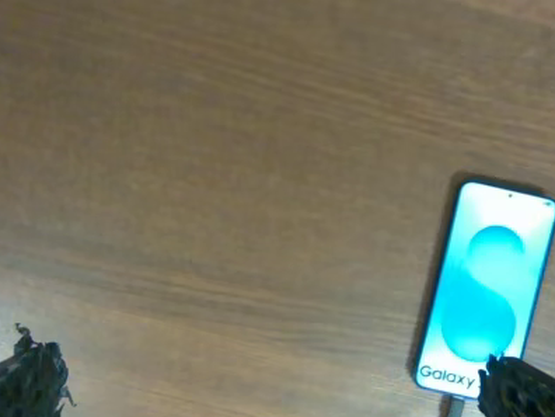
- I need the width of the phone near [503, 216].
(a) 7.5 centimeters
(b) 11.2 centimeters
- a
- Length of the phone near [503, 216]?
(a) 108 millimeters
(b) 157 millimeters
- b
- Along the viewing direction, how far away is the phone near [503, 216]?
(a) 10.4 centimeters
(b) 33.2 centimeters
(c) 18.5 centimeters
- b
